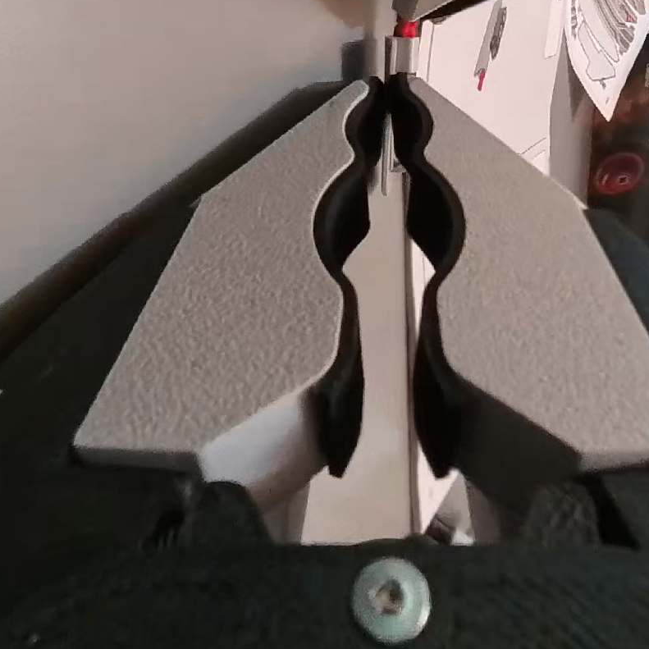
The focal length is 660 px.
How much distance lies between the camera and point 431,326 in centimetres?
7.9

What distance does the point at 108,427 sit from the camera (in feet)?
0.241

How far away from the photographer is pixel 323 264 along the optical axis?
8.6 cm

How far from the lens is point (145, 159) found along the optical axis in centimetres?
10.2

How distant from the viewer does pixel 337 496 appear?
7.07 inches

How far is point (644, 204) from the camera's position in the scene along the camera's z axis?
33.6cm

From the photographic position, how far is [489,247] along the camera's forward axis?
86 millimetres
